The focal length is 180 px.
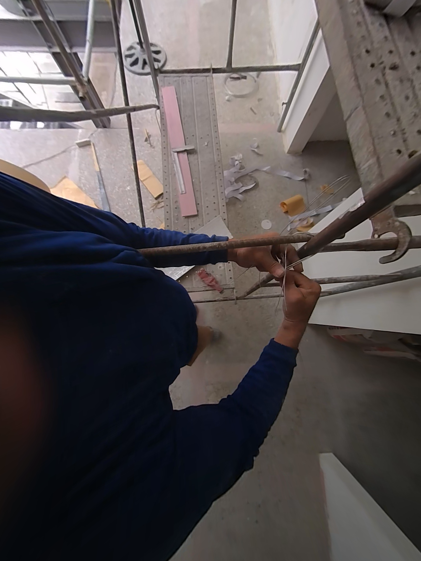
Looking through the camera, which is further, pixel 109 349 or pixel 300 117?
pixel 300 117

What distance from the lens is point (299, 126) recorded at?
1636mm

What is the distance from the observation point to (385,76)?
41.8 cm

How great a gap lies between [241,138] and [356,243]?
2198 mm

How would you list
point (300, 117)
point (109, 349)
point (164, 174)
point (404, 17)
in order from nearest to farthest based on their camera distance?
point (109, 349)
point (404, 17)
point (164, 174)
point (300, 117)

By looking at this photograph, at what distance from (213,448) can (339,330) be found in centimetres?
150.0

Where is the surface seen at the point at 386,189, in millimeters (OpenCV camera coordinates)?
(183, -95, 185)

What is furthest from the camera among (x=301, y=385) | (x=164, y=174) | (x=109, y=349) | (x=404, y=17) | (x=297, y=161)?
(x=297, y=161)

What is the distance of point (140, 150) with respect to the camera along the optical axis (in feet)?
6.015

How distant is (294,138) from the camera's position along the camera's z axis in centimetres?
172.5

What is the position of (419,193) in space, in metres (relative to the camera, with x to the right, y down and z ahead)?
(0.415, -0.173, 0.352)

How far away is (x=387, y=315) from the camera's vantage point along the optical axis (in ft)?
2.686

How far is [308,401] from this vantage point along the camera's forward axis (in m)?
1.335

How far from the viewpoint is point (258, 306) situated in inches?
62.45

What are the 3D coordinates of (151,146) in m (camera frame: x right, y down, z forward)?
(-0.621, -1.399, 1.856)

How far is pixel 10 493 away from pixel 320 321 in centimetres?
149.9

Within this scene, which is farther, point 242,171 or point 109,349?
point 242,171

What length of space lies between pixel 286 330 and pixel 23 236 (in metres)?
0.425

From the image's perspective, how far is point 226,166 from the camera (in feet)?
5.972

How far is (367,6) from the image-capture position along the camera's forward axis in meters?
0.472

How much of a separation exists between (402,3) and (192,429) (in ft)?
3.442

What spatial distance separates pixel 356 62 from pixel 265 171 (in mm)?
1530

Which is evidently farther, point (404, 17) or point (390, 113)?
point (404, 17)
